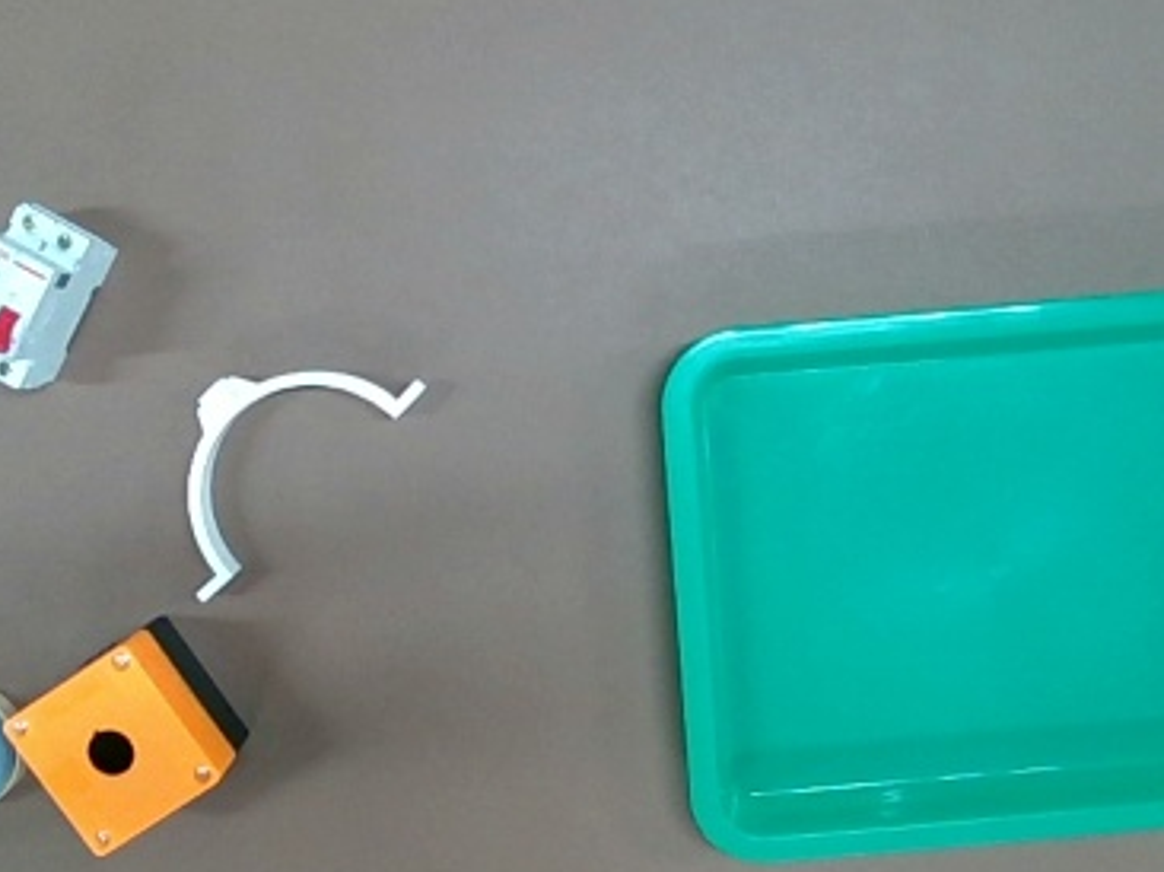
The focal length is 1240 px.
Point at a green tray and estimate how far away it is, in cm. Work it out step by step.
Position in the image: (1022, 564)
Endpoints: (1004, 305), (1048, 835)
Span in the image = √((1048 − 1004)² + (835 − 305)²) = 532 px
Real span ≈ 26.5 cm
Distance from the camera = focal length × real span ÷ span in the image = 1240 × 26.5 ÷ 532 = 61.8 cm
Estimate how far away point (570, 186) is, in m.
0.59
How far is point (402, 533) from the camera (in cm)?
61.4
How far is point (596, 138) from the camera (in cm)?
58.5
